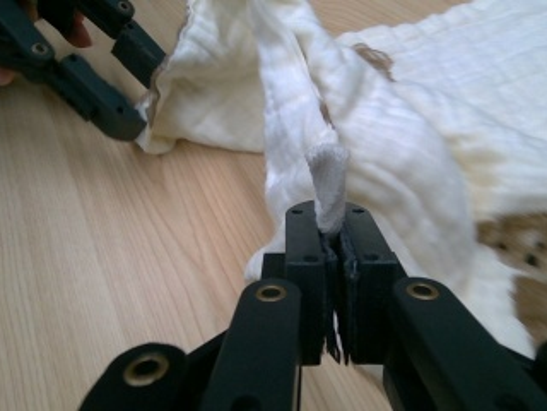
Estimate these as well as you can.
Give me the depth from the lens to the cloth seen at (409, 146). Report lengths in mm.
126 mm

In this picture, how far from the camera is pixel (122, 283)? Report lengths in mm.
159 mm

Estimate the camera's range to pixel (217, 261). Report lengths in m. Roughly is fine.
0.16 m

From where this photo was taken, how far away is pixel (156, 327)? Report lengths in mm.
147 mm

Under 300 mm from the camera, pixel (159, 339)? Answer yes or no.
yes

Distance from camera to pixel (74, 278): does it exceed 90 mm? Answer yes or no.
yes

